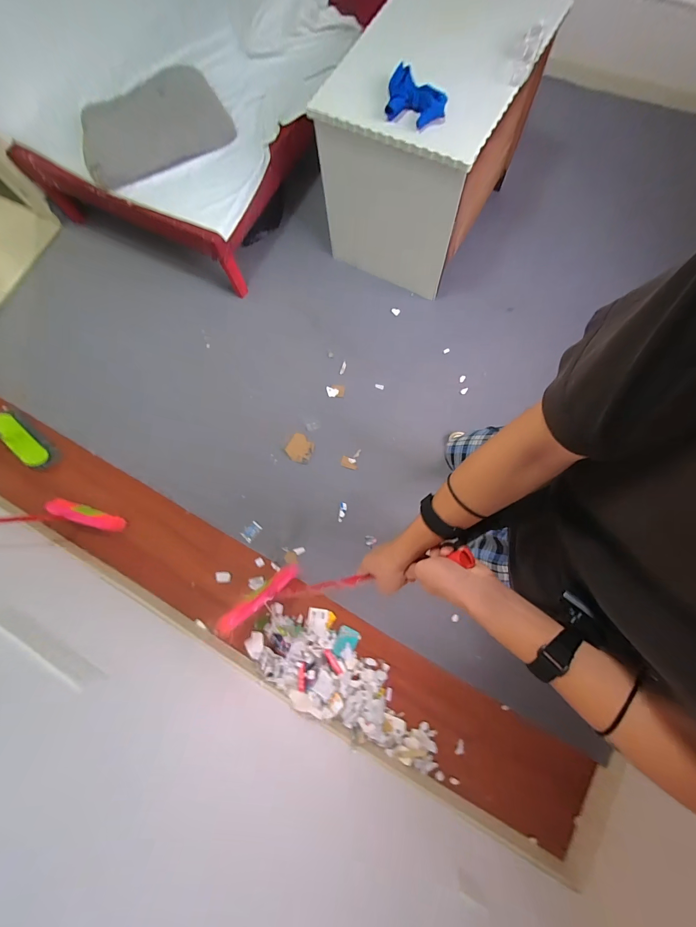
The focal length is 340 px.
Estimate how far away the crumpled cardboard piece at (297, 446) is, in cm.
151.0
